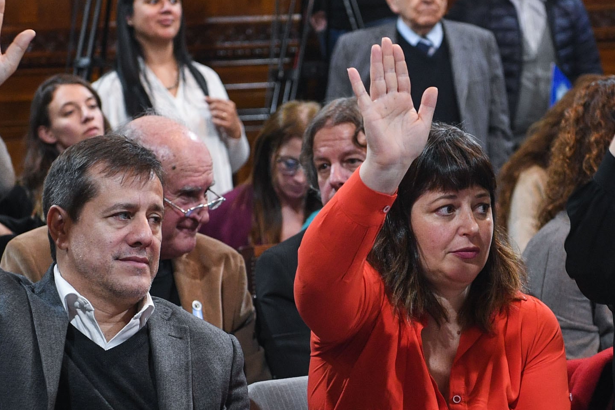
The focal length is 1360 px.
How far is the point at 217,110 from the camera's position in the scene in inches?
188

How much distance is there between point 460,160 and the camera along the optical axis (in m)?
2.38

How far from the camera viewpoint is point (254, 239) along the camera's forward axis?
166 inches

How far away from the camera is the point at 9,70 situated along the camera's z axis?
2.31 m

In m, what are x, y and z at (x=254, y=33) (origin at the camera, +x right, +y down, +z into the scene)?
(-0.25, -0.80, 6.45)

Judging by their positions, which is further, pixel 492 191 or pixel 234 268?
pixel 234 268

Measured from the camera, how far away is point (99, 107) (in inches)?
166

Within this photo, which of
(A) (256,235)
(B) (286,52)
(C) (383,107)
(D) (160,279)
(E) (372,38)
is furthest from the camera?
(B) (286,52)

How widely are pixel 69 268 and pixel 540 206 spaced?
1609mm

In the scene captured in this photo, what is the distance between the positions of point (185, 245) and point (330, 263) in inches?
39.1

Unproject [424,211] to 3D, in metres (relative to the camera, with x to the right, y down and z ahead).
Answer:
(0.20, 0.01, 2.39)

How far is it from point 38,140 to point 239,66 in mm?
2356

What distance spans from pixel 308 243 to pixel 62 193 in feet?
1.69

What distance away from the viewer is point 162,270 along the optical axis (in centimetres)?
312

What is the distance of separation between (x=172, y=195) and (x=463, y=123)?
1.27 metres

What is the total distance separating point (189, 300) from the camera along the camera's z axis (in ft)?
10.2

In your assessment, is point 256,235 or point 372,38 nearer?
point 256,235

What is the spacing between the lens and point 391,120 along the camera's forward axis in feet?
7.06

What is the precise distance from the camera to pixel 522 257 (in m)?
3.41

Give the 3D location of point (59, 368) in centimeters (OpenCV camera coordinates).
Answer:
(-42, 28, 231)

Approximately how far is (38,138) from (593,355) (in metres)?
1.87

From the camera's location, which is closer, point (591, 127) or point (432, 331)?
point (432, 331)

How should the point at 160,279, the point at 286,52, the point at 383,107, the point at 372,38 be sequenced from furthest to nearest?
1. the point at 286,52
2. the point at 372,38
3. the point at 160,279
4. the point at 383,107
